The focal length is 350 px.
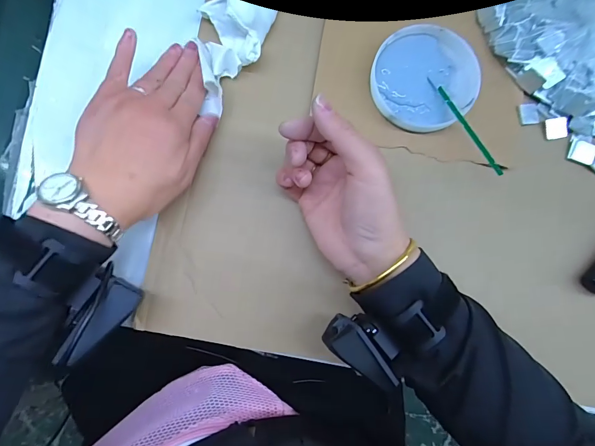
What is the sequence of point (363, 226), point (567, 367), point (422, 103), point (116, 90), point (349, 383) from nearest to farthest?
point (363, 226), point (116, 90), point (422, 103), point (349, 383), point (567, 367)

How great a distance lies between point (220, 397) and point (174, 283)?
0.135 meters

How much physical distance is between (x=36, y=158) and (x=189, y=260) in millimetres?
181

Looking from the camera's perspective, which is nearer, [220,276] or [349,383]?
[220,276]

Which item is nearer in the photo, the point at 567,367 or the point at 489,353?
the point at 489,353

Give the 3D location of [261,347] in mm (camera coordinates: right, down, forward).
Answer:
(-33, 113, 320)

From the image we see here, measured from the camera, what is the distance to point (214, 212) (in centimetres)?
33.8

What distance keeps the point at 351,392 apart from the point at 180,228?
249mm

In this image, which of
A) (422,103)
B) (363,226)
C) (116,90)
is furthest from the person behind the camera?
(422,103)

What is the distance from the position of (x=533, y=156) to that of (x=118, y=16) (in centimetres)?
43.7

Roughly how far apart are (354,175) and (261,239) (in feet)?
0.407

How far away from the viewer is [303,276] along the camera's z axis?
1.063ft

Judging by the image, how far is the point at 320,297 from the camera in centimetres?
31.9

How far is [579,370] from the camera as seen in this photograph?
47.5 cm

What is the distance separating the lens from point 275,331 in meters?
0.322

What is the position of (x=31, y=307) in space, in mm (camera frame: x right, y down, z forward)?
(-175, 56, 232)

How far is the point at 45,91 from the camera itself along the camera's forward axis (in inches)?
13.78

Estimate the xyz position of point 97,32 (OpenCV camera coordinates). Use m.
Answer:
(-0.200, -0.190, 0.352)

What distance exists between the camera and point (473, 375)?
10.10 inches

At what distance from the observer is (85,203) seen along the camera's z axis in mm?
249

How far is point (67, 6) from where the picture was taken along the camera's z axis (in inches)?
14.03

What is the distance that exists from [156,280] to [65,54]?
9.62 inches

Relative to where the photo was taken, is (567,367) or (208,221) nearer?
(208,221)
